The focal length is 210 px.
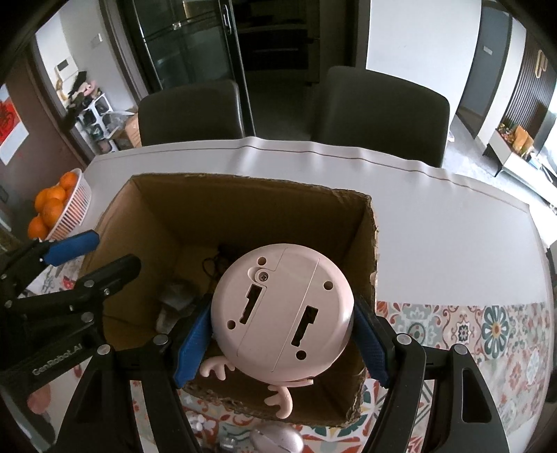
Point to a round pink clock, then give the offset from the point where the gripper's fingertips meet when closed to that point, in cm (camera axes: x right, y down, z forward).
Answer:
(282, 307), offset (-0.1, -0.7, -3.9)

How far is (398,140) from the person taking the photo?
1.551 feet

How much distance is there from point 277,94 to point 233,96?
1938 millimetres

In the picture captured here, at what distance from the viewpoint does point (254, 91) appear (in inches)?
79.15

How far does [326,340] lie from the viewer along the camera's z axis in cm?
8.3

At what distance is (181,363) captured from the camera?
6.3 cm

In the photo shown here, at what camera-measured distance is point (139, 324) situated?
20.3 cm

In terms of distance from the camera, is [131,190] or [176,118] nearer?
[131,190]

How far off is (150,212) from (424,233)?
0.39 metres

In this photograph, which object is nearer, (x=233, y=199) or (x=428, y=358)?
(x=428, y=358)

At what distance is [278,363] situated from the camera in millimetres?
79

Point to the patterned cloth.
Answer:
[487, 334]

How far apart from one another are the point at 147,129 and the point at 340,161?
55.1 cm

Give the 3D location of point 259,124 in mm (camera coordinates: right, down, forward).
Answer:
(-182, -967, 1616)

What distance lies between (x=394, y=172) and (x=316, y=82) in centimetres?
118.0

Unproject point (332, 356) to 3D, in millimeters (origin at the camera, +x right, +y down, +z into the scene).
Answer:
(22, 50, 82)

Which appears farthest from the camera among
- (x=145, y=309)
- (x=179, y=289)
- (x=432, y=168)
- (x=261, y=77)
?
(x=261, y=77)

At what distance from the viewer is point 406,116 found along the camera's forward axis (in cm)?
42.5

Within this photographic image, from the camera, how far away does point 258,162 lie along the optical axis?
1.253 ft

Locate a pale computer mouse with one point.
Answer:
[277, 439]
